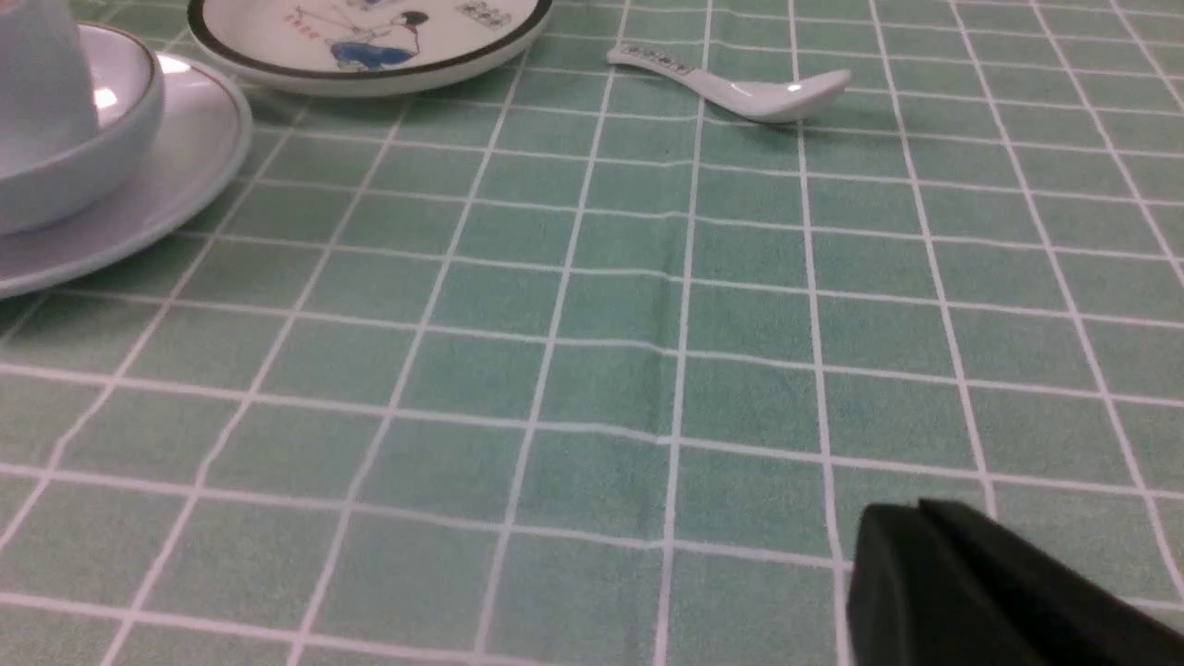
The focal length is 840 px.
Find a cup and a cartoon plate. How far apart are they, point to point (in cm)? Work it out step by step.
Cup: at (47, 95), depth ≈ 30.2 cm
Cartoon plate: at (314, 47), depth ≈ 44.3 cm
Offset across the image ≈ 8.2 cm
Depth offset = 44.3 − 30.2 = 14.1 cm
Distance = √(offset across the image² + depth offset²) = √(8.2² + 14.1²) = 16.3 cm
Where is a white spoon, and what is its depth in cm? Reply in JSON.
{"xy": [770, 103], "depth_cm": 39.5}
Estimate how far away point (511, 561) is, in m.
0.243
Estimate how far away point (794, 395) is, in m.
0.289
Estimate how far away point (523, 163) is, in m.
0.384
